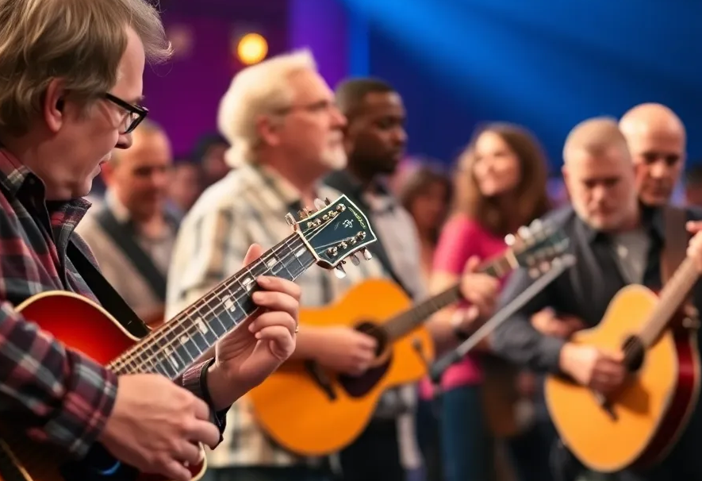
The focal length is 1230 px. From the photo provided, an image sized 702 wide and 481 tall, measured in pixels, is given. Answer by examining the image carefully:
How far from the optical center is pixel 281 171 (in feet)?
14.1

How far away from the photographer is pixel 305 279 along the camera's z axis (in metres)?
4.17

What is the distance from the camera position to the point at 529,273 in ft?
14.1

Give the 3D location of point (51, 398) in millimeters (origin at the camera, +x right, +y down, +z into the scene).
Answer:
(-465, 246, 1913)

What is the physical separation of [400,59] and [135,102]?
398 inches

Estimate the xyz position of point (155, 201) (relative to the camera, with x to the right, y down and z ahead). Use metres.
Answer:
(-0.85, -0.17, 5.36)

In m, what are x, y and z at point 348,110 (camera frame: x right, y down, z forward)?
(-0.01, -0.54, 5.07)

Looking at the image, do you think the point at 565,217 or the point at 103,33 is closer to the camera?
the point at 103,33

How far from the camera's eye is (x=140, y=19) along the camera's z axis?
2181mm

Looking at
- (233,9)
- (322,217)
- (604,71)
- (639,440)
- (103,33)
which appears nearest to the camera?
(103,33)

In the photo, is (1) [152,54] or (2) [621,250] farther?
(2) [621,250]

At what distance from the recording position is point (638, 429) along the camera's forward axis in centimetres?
394

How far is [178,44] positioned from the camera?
9.76 metres

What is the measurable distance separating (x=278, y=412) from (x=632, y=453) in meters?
1.14

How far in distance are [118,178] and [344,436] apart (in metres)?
1.79

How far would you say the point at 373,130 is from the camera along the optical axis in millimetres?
5004

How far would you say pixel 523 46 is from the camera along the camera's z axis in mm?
12279

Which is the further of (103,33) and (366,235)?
(366,235)

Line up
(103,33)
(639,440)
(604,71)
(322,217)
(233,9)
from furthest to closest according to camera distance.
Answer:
(604,71), (233,9), (639,440), (322,217), (103,33)

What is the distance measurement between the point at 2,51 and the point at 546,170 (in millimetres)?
4340

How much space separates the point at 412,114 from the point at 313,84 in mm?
7904

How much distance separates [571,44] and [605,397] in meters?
8.59

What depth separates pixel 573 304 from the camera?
4294 millimetres
